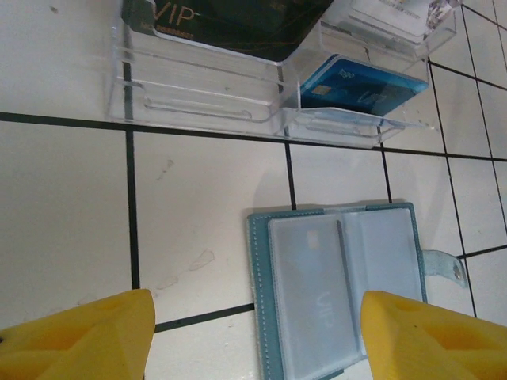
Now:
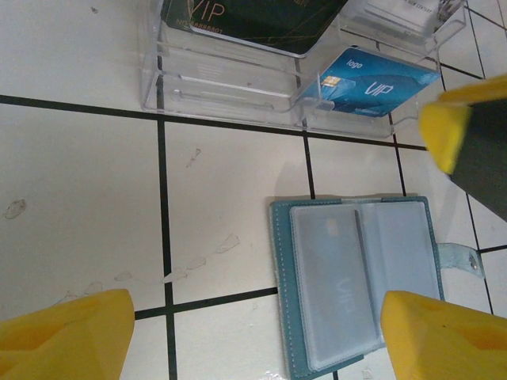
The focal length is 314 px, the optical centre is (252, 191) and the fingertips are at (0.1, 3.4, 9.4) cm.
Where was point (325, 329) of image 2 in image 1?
[303, 346]
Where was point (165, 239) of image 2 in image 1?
[133, 258]
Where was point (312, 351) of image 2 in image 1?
[290, 369]
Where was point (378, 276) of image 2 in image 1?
[360, 288]
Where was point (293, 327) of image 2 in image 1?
[270, 344]
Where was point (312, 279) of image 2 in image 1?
[290, 293]
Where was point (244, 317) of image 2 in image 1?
[218, 337]
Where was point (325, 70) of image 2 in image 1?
[306, 78]
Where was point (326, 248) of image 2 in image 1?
[306, 261]
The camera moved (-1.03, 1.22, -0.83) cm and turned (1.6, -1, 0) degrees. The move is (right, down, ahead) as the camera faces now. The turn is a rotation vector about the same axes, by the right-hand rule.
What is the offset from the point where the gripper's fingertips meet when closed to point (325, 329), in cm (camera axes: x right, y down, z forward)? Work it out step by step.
In image 1: (303, 346)
Lens distortion: small
Without the rotation = (303, 346) rotated by (-1.6, 1, 0) degrees = (309, 358)
Shift in y = 358 - 329 = 29 px
Pixels from centre = 358 - 191 = 167 px
Depth = (focal length * move down - pixels from centre * move ahead) / shift = (314 * 1.22 - 167 * (-0.83)) / 29 = (383.08 - (-138.61)) / 29 = 521.69 / 29 = 18.0 cm
Right of the camera = (x - centre x) * depth / focal length = (325 - 252) * 18.0 / 314 = 4.2 cm
Down from the camera = (y - centre y) * depth / focal length = (329 - 191) * 18.0 / 314 = 7.9 cm
Offset = (right, down, depth) - fingertips = (4.2, 7.9, 18.0) - (0.1, 3.4, 9.4) = (4.1, 4.5, 8.6) cm
Between the fingers? no
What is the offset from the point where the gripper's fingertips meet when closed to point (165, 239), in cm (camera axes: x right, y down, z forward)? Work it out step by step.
In image 1: (133, 258)
Lens distortion: small
Without the rotation = (133, 258) rotated by (-1.6, 1, 0) degrees = (138, 267)
Shift in y = 267 - 239 = 28 px
Pixels from centre = 267 - 191 = 76 px
Depth = (focal length * move down - pixels from centre * move ahead) / shift = (314 * 1.22 - 76 * (-0.83)) / 28 = (383.08 - (-63.08)) / 28 = 446.16 / 28 = 15.9 cm
Right of the camera = (x - centre x) * depth / focal length = (165 - 252) * 15.9 / 314 = -4.4 cm
Down from the camera = (y - centre y) * depth / focal length = (239 - 191) * 15.9 / 314 = 2.4 cm
Offset = (right, down, depth) - fingertips = (-4.4, 2.4, 15.9) - (0.1, 3.4, 9.4) = (-4.5, -1.0, 6.5) cm
Between the fingers? no
